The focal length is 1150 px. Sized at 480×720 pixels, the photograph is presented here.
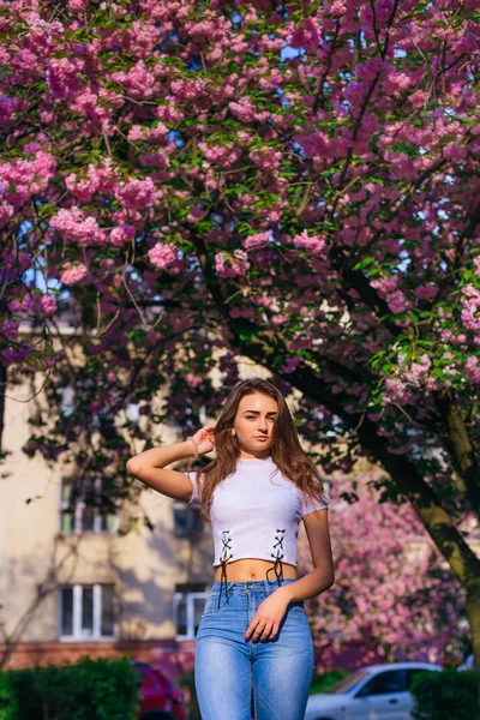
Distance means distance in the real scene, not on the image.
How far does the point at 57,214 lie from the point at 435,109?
10.7ft

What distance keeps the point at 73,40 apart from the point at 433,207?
4.18 m

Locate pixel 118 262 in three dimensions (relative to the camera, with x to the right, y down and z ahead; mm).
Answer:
(-1250, -1004, 11758)

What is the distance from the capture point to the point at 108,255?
36.6 ft

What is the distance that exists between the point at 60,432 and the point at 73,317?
3.57 meters

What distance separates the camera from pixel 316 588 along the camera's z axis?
169 inches

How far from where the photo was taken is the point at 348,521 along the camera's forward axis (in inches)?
1217

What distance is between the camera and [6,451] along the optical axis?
15.0 metres

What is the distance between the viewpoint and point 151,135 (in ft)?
32.7

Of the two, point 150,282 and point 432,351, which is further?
point 150,282

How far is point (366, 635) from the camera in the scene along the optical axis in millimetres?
30328

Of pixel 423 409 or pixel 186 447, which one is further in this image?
pixel 423 409

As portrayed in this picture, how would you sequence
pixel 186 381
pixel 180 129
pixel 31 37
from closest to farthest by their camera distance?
pixel 31 37
pixel 180 129
pixel 186 381

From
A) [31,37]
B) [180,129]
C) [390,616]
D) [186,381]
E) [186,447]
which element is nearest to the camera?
[186,447]

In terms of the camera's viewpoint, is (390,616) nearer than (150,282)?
No

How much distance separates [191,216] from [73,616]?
24.0 meters

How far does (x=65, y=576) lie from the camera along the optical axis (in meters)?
32.4

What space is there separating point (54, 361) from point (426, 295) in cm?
368

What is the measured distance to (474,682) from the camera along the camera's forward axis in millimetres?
14977

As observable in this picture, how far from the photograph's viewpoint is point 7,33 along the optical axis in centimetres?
884

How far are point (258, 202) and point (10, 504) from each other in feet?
79.3

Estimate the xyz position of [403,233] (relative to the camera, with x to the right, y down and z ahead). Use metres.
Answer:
(1.56, -1.21, 10.92)

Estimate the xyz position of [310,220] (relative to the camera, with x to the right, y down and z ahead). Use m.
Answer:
(0.65, -1.29, 10.59)
